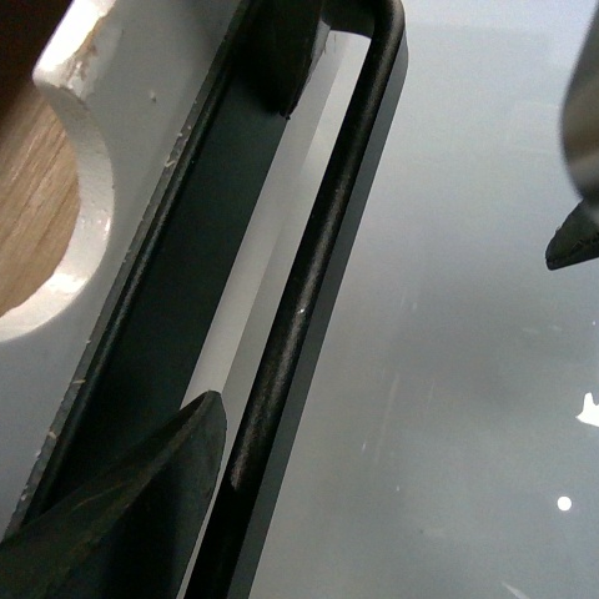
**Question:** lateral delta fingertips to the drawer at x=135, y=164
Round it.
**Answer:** It comes to 5 centimetres to the left.

